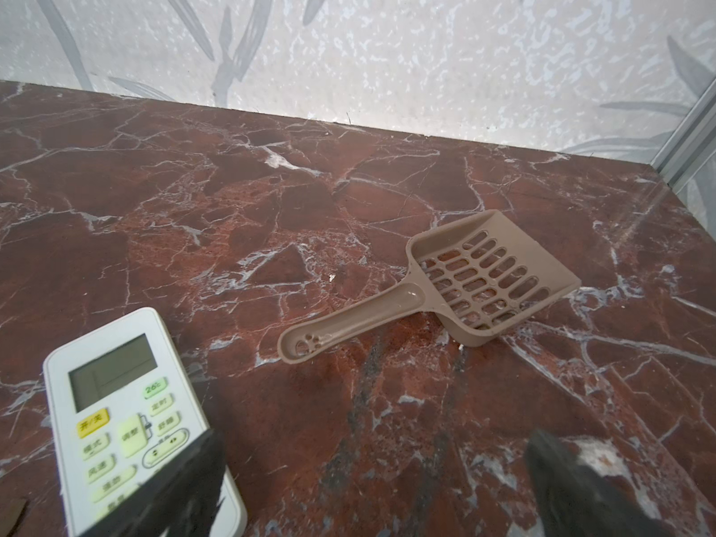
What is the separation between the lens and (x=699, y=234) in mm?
275

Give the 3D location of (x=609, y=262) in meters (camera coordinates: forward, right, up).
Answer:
(0.247, 0.214, 0.005)

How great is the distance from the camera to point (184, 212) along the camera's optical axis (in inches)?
10.74

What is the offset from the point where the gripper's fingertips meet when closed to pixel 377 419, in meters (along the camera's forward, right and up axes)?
(0.072, 0.007, -0.027)

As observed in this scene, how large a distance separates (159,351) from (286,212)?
0.145 meters

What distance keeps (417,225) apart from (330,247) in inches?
3.22

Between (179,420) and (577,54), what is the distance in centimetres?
48.0

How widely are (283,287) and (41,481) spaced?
5.70 inches

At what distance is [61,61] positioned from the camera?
0.448m

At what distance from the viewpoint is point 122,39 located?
414mm

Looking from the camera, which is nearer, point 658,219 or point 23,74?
point 658,219

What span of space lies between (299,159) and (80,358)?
0.243m

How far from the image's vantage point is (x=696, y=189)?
34.1cm

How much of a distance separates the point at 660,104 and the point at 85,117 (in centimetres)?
68.6

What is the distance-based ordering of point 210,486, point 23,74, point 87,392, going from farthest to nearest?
1. point 23,74
2. point 87,392
3. point 210,486

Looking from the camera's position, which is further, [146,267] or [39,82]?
[39,82]

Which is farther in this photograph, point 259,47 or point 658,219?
point 259,47

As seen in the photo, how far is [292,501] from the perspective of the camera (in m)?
0.142

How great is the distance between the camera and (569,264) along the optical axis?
24.4 centimetres

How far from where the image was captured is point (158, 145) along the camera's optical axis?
0.343 m

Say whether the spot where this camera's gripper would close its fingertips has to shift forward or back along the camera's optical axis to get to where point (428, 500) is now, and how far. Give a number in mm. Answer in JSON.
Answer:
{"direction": "forward", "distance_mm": 49}

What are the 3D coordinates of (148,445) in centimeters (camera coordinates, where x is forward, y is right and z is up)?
(14.3, -9.6, -7.6)

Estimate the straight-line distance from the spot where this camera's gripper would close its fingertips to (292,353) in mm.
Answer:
85

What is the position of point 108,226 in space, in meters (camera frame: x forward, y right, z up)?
(0.259, -0.205, 0.032)

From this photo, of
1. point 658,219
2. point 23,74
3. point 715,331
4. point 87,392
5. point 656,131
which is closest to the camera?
point 87,392

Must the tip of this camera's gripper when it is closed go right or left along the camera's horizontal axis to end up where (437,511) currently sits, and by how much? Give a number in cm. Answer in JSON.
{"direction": "right", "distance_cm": 3.4}

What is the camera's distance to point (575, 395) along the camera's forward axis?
17.6 centimetres
